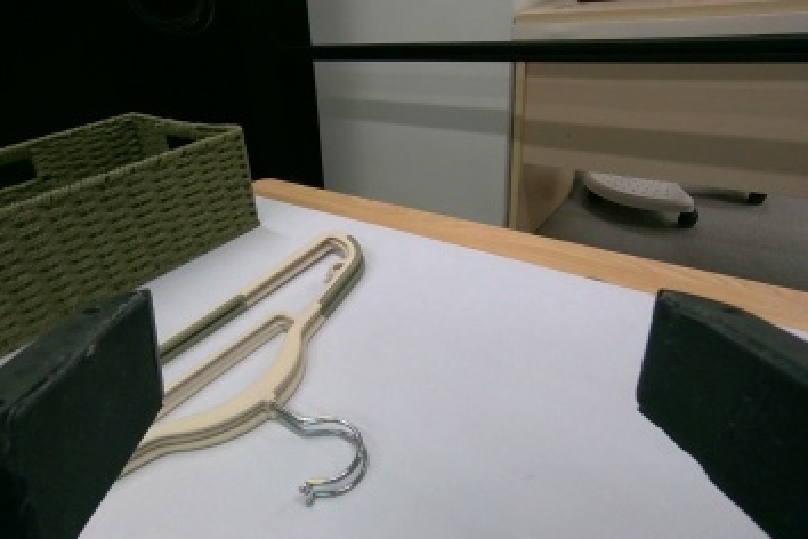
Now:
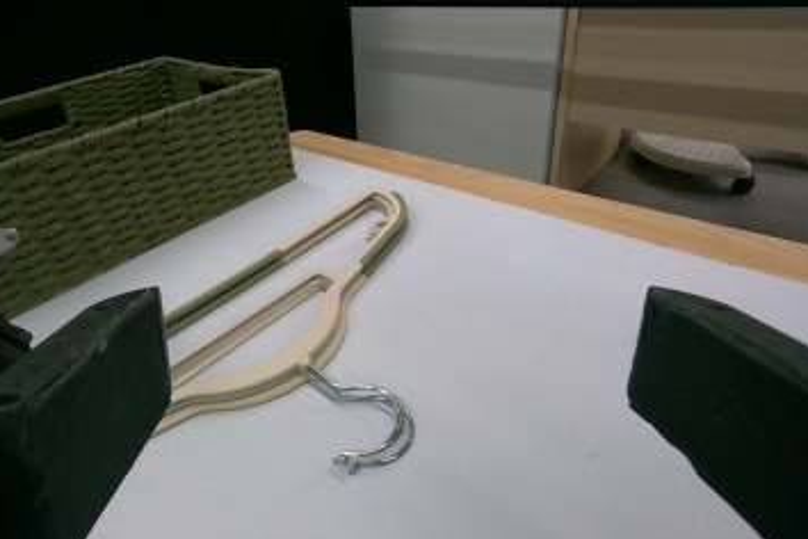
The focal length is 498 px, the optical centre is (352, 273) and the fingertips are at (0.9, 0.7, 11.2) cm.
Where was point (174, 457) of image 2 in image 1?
[139, 499]
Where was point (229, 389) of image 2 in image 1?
[195, 429]
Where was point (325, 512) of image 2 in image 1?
out of view
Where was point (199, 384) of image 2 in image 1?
[166, 426]
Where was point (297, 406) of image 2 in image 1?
[261, 442]
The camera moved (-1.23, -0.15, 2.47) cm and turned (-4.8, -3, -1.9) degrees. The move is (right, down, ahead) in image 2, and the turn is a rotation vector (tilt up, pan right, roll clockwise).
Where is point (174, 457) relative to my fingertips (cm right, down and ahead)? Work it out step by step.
Match in image 1: (139, 499)
Lens distortion: small
With the camera's turn undone = (139, 499) rotated by (4.8, 3, 1.9) degrees = (169, 440)
Disparity in y = 440 - 457 = -17 px
Pixels from centre = 440 - 273 = 167 px
Depth = (focal length · move down - pixels from centre · move ahead) / disparity = (498 · (-0.15) - 167 · 2.47) / (-17) = (-74.7 - 412.49) / (-17) = -487.19 / (-17) = 28.7 cm
Right of the camera ≈ -10.3 cm
Down from the camera ≈ 10.7 cm
From the fingertips = (right, down, depth) - fingertips = (-10.3, 10.7, 28.7) - (0.9, 0.7, 11.2) = (-11.2, 10.0, 17.5) cm
Between the fingers? no
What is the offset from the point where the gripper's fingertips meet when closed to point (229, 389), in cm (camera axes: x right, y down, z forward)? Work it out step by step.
Match in image 1: (195, 429)
Lens distortion: small
With the camera's turn undone = (195, 429) rotated by (4.8, 3, 1.9) degrees = (222, 378)
Disparity in y = 378 - 389 = -11 px
Pixels from centre = 378 - 273 = 105 px
Depth = (focal length · move down - pixels from centre · move ahead) / disparity = (498 · (-0.15) - 105 · 2.47) / (-11) = (-74.7 - 259.35) / (-11) = -334.05 / (-11) = 30.4 cm
Right of the camera = (x - centre x) · depth / focal length = (229 - 352) · 30.4 / 498 = -7.5 cm
Down from the camera = (y - centre y) · depth / focal length = (389 - 273) · 30.4 / 498 = 7.1 cm
From the fingertips = (right, down, depth) - fingertips = (-7.5, 7.1, 30.4) - (0.9, 0.7, 11.2) = (-8.4, 6.4, 19.2) cm
Between the fingers? no
